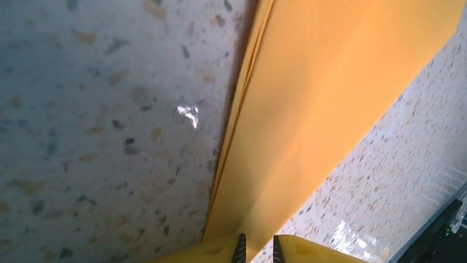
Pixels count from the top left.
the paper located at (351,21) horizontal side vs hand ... Right
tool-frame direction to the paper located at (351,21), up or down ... Up
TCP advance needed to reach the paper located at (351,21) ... 2.1 cm
